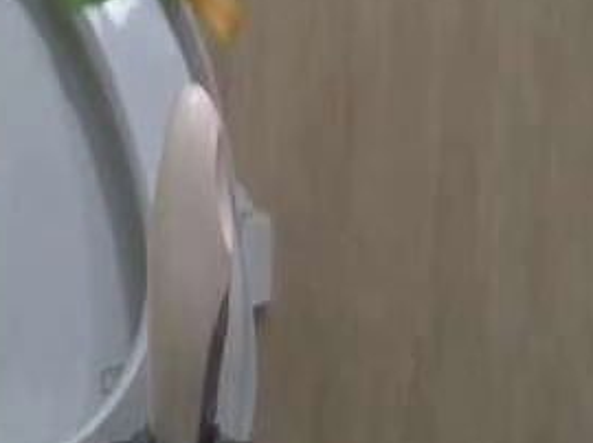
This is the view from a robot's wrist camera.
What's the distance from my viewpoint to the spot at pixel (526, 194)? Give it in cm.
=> 74.7 cm
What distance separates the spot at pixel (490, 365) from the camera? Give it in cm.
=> 77.5 cm
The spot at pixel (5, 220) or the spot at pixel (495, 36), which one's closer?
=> the spot at pixel (5, 220)
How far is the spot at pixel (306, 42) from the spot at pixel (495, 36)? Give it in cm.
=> 23.2 cm
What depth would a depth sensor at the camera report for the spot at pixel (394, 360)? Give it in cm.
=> 84.2 cm
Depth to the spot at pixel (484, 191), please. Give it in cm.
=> 77.2 cm
